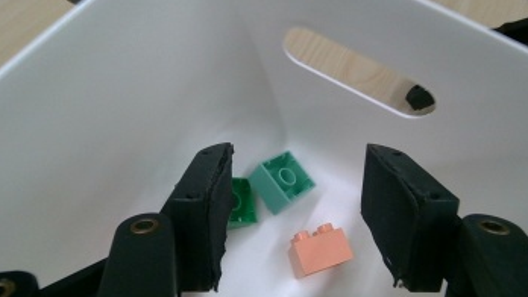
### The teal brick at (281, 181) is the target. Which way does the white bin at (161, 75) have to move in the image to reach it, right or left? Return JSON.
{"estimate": "right"}

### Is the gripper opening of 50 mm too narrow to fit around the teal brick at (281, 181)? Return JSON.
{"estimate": false}

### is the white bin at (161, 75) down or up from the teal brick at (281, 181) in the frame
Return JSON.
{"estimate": "up"}

